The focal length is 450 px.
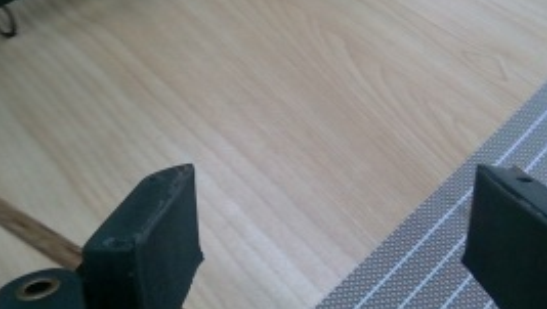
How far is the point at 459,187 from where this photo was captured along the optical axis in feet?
0.71

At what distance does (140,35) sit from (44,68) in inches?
2.36

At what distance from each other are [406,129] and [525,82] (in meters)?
0.09

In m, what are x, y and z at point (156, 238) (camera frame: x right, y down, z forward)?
(-0.019, 0.014, 0.075)

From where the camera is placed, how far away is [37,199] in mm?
221

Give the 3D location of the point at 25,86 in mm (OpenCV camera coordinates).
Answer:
(-143, -39, 266)

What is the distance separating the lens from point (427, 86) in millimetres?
258

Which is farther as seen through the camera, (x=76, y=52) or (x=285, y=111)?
(x=76, y=52)

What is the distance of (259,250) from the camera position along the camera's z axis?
0.662ft

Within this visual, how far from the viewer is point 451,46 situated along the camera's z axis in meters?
0.28

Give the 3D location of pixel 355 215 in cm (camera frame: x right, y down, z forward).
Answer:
(3.9, 2.9, 21.0)

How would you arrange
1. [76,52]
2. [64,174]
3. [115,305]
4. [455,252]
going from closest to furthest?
1. [115,305]
2. [455,252]
3. [64,174]
4. [76,52]

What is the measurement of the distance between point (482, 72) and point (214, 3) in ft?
0.59

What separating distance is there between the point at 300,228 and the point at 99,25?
193mm

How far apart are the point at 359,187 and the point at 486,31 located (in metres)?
0.15

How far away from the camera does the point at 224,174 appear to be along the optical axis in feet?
0.74

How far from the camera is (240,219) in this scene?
0.21 m

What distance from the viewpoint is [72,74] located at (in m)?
0.27

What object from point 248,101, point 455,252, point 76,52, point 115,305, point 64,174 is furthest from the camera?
point 76,52

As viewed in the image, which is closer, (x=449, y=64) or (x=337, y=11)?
(x=449, y=64)

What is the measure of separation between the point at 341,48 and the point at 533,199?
0.694 ft

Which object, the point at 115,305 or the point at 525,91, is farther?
the point at 525,91

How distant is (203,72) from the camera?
0.27 m
